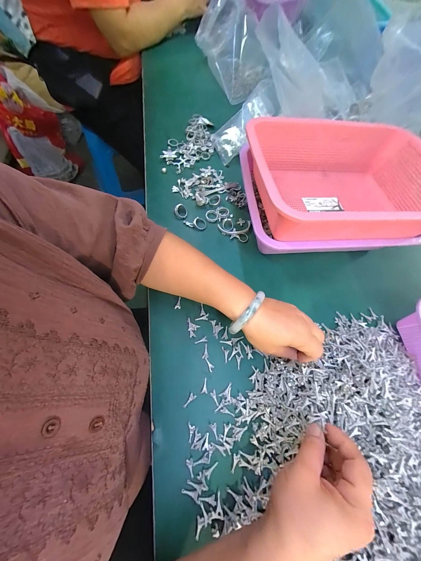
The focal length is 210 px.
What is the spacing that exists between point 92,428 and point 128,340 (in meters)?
0.088

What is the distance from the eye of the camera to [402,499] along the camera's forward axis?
8.55 inches

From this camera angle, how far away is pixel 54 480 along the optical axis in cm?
15.4

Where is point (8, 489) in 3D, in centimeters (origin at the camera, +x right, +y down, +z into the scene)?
(-13.4, 13.9, 13.6)

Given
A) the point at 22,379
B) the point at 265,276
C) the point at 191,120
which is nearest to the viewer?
the point at 22,379

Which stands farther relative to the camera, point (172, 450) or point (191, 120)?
point (191, 120)

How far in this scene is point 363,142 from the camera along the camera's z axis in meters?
0.370

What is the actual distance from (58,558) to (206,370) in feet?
0.646

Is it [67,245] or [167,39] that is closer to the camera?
[67,245]

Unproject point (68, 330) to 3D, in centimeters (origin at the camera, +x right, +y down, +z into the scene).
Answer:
(-12.7, 4.5, 18.4)

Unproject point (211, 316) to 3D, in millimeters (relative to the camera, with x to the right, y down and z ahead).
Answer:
(2, 58, 329)

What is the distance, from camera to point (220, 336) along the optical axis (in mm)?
321

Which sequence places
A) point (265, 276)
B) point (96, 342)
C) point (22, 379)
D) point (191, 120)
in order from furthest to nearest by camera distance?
point (191, 120) > point (265, 276) > point (96, 342) > point (22, 379)

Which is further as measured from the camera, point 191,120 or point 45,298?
point 191,120

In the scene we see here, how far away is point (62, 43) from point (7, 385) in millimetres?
842

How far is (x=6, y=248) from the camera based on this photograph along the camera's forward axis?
156mm

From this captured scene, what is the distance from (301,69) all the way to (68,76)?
0.627m

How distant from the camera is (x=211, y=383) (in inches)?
11.65

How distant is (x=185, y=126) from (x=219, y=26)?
307 millimetres

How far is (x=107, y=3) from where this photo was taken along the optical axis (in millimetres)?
458

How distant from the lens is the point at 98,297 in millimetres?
235

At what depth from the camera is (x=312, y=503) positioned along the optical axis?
0.170 metres

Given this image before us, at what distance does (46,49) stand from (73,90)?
0.277ft
